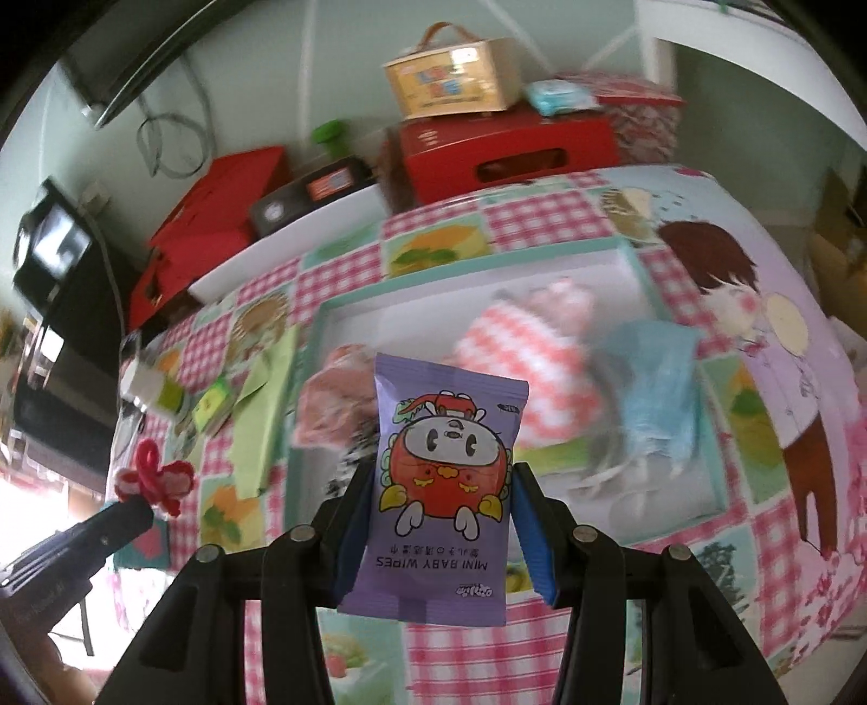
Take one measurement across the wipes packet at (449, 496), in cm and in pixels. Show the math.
True span: about 4.5 cm
Edges: (372, 485), (510, 506)
Span in pixels = sqrt((510 - 372)^2 + (506 - 485)^2) = 140 px
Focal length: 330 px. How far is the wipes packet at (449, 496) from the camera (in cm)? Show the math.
Depth = focal length * true span / span in pixels = 330 * 4.5 / 140 = 10.6 cm
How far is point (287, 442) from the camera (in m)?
0.28
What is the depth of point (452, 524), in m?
0.10
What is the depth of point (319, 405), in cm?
20.9
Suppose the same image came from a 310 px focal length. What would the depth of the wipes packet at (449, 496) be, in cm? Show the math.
Depth = focal length * true span / span in pixels = 310 * 4.5 / 140 = 10.0 cm
